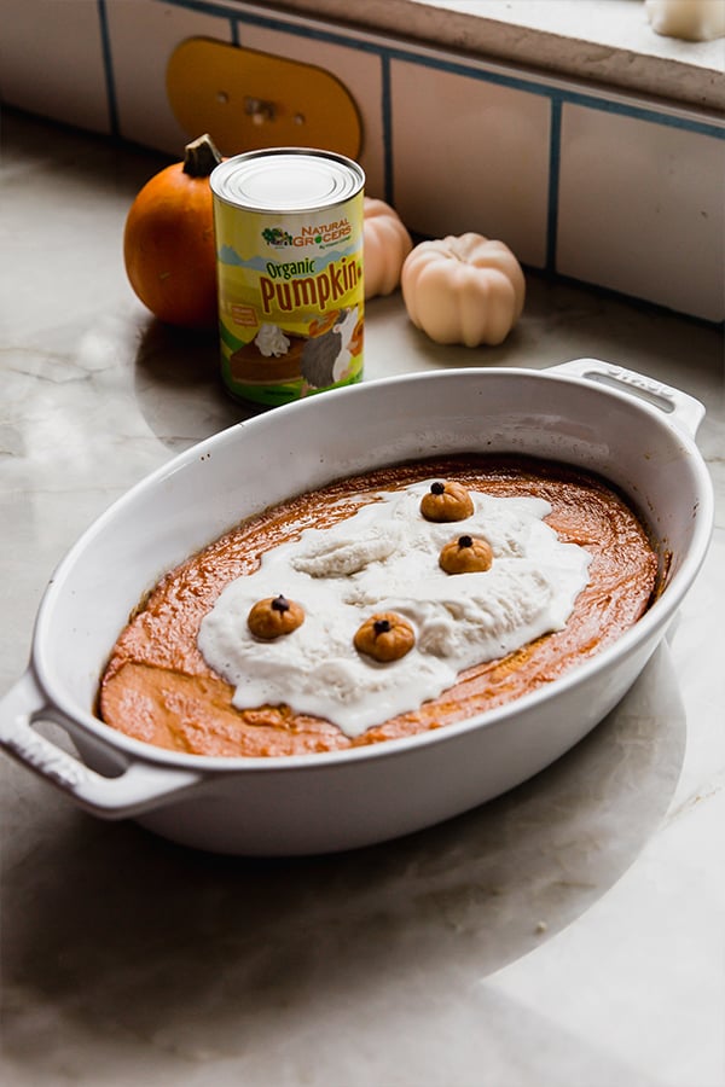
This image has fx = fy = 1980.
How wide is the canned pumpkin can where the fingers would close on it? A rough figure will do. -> Approx. 0.07 m.
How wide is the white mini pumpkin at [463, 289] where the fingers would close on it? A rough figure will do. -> Approx. 0.07 m.
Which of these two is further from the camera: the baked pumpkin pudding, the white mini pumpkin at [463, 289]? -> The white mini pumpkin.
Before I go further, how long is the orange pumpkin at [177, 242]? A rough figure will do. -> Approx. 0.10 m.
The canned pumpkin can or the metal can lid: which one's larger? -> The canned pumpkin can.
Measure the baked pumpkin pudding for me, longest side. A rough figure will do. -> Approx. 0.23 m.
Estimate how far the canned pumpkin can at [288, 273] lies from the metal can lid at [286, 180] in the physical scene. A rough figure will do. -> Approx. 0.05 m.
